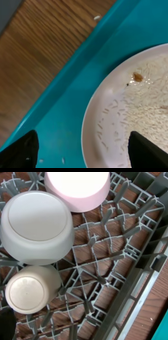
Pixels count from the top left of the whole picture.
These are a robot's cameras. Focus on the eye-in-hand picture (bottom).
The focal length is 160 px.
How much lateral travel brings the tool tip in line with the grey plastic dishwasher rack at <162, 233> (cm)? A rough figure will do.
Right by 13 cm.

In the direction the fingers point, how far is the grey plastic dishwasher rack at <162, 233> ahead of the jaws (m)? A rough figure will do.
~0.23 m.

